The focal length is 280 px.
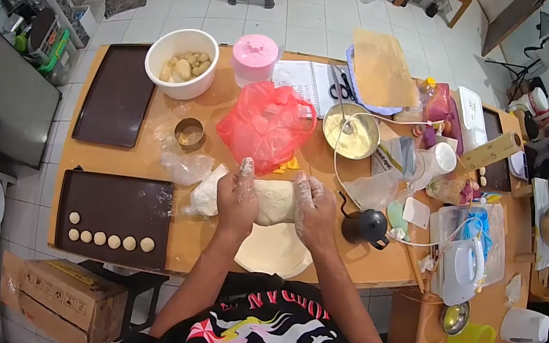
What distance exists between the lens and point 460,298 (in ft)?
1.932

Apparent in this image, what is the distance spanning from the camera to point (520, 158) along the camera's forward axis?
2.905ft

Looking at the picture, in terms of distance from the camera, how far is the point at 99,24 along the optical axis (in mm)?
1610

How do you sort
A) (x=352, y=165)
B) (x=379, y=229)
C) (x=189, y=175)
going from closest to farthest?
(x=379, y=229) → (x=189, y=175) → (x=352, y=165)

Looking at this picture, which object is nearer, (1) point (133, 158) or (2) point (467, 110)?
(1) point (133, 158)

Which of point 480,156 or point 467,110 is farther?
point 467,110

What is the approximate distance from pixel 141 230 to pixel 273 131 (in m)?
0.436

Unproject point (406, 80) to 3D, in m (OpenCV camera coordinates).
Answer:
(0.438, -0.302, 0.796)

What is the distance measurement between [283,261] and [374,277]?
0.279 m

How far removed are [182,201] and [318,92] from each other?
51.8 cm

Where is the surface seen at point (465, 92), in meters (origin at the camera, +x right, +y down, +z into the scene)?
(0.728, -0.303, 0.824)

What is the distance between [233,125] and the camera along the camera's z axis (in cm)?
68.9

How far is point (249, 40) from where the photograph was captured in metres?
0.670

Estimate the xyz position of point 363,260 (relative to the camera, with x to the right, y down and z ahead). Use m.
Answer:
(0.250, 0.247, 0.708)

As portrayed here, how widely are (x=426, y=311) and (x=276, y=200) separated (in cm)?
69.5

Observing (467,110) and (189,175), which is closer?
(189,175)

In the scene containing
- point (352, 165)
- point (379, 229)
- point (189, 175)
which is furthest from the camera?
point (352, 165)

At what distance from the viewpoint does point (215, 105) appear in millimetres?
781

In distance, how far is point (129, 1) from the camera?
5.516 feet

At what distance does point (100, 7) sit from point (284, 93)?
2055 mm

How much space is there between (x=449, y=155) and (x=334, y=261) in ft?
1.791

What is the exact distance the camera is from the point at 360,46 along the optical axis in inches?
32.39

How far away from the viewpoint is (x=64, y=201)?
2.092ft
